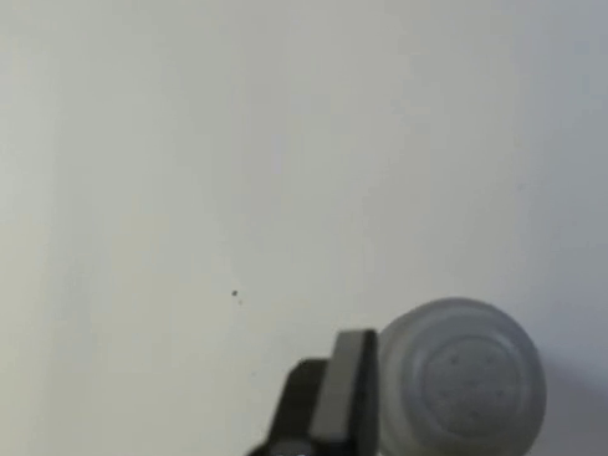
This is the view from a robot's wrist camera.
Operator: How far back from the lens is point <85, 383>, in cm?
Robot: Approx. 25.9cm.
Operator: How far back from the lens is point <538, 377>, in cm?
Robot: Approx. 18.8cm.
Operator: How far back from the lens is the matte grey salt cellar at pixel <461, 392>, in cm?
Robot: Approx. 18.1cm.
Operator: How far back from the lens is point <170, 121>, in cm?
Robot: Approx. 27.1cm.
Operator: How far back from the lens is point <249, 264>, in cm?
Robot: Approx. 26.0cm.
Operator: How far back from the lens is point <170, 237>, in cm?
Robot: Approx. 26.4cm.
